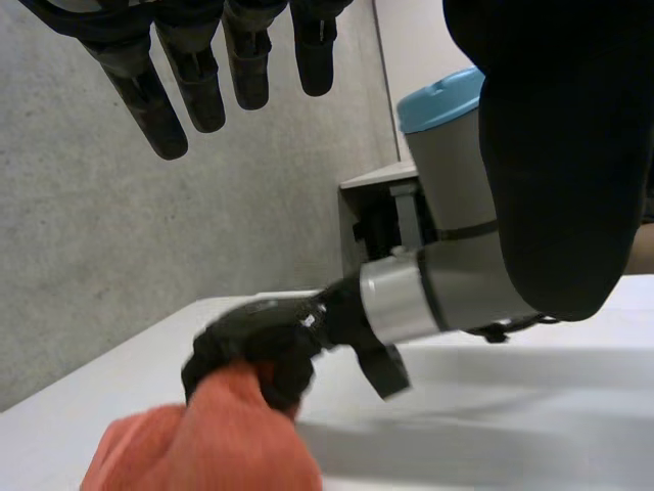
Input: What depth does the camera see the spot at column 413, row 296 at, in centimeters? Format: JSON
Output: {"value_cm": 27.2}
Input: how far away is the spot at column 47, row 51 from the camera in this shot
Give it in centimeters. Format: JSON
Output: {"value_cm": 71.3}
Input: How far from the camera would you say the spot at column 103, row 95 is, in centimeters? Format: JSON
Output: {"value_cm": 80.3}
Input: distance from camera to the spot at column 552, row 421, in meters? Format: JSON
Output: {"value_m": 0.347}
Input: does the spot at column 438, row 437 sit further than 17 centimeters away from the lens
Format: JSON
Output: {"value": true}
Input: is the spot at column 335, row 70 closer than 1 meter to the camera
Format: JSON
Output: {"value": false}
